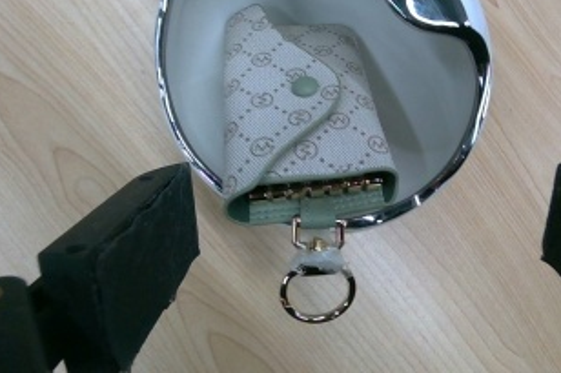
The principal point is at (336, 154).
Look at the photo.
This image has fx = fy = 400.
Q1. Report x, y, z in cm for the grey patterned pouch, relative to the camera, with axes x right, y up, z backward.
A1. (-1.0, -0.3, -13.9)

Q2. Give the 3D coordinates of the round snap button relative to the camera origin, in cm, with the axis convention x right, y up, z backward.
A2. (-1.1, 2.6, -15.4)

